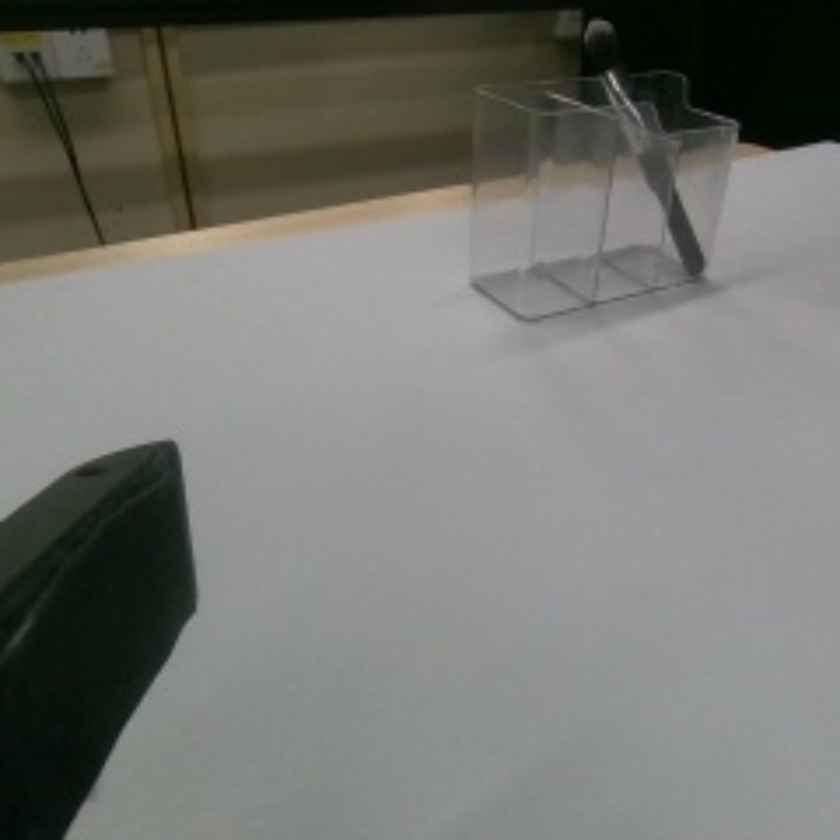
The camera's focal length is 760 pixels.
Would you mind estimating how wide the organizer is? 0.130 m
